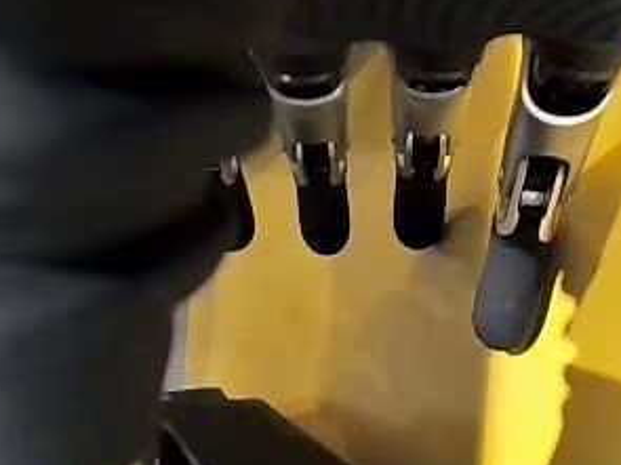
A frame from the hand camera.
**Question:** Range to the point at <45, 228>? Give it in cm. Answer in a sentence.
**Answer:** From where the picture was taken, the point at <45, 228> is about 5.3 cm away.

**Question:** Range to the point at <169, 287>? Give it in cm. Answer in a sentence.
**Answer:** From where the picture was taken, the point at <169, 287> is about 6.1 cm away.

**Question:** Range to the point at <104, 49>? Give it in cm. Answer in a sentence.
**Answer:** From where the picture was taken, the point at <104, 49> is about 5.0 cm away.

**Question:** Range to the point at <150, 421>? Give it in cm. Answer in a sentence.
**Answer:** From where the picture was taken, the point at <150, 421> is about 7.0 cm away.

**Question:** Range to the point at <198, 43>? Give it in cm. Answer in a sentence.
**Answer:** From where the picture was taken, the point at <198, 43> is about 5.5 cm away.

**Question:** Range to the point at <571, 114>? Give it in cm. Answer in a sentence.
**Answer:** From where the picture was taken, the point at <571, 114> is about 10.7 cm away.

